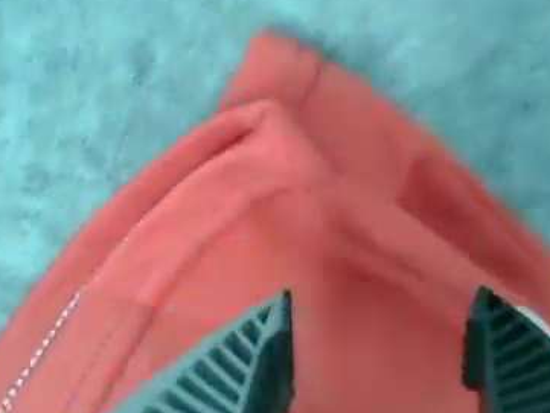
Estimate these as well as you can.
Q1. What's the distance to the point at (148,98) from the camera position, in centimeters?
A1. The point at (148,98) sits about 19.3 cm away.

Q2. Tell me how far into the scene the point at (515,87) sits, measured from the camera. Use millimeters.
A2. About 198 mm from the camera.

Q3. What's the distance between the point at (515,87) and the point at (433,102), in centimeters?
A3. Around 2.5 cm, point to point.

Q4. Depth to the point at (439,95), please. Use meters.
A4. It's 0.197 m away.

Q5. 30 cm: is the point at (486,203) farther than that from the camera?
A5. No.

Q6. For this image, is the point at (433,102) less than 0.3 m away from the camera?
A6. Yes.

